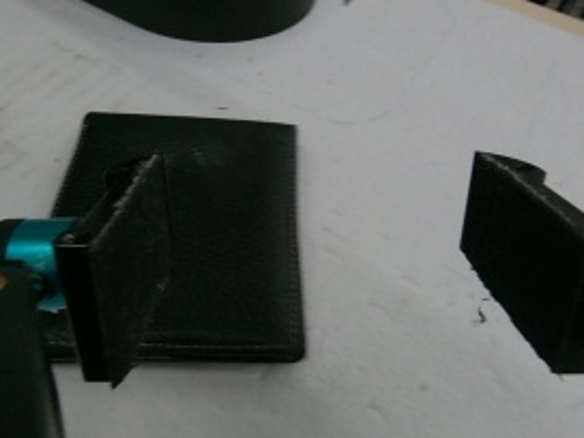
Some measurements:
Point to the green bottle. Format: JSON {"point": null}
